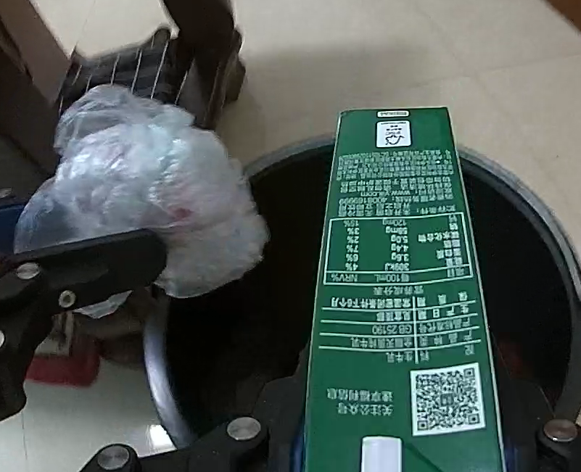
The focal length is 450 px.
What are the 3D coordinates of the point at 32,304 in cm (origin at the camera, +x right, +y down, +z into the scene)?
(-6.7, 1.7, 9.9)

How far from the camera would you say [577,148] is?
1.711 ft

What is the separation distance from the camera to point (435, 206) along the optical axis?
11.0 centimetres

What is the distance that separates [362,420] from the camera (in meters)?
0.078

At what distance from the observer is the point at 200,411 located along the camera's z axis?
241mm

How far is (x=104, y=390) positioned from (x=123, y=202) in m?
0.449

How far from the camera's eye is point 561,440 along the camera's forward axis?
65 mm

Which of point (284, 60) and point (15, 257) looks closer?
point (15, 257)

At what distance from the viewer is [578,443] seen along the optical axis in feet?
0.207

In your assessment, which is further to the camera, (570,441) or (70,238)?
(70,238)

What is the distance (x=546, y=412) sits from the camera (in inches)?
2.97

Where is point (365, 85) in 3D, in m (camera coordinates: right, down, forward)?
(0.110, -0.237, 0.664)

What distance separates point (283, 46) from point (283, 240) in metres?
0.559

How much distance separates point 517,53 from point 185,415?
0.740 meters

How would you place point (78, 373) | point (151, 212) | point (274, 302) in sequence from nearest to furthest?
point (151, 212) < point (274, 302) < point (78, 373)

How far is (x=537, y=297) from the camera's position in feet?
0.787

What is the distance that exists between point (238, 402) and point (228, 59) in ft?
1.662

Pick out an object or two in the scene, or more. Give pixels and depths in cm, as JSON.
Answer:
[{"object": "bin", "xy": [575, 279], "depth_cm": 19.9}, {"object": "carton", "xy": [400, 309], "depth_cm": 9.3}]
